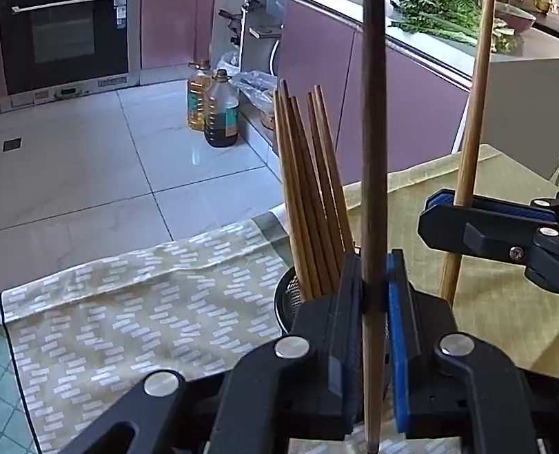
Q1. What is the direct line distance between point (x=277, y=209) and the tablecloth at pixel (x=125, y=315)?
[A] 5.2 inches
[B] 7.7 inches
[C] 11.3 inches
A1. B

Q2. For this photo, is point (x=52, y=230) or the tablecloth at pixel (x=125, y=315) closer to the camera?
[A] point (x=52, y=230)
[B] the tablecloth at pixel (x=125, y=315)
A2. B

Q3. Which is closer to where the photo was taken from, point (x=277, y=209) or point (x=331, y=257)?
[A] point (x=277, y=209)
[B] point (x=331, y=257)
A3. B

Q4. Which one's further back, point (x=112, y=351) or point (x=537, y=129)?
[A] point (x=537, y=129)
[B] point (x=112, y=351)
A4. A

Q5. How much distance lies between point (x=331, y=257) and point (x=537, y=129), point to point?
[A] 69.5 inches
[B] 38.1 inches
A5. B

Q6. Report the depth value at point (x=249, y=116).
[A] 42.1 inches
[B] 72.5 inches
A6. B

Q7. How far is point (x=249, y=116) located from point (x=112, y=351)?
[A] 64.5 inches
[B] 117.9 inches
[C] 35.3 inches
[D] 215.5 inches
A7. A

Q8. Point (x=523, y=67) from point (x=52, y=230), distance?
[A] 37.8 inches
[B] 61.6 inches
A8. B

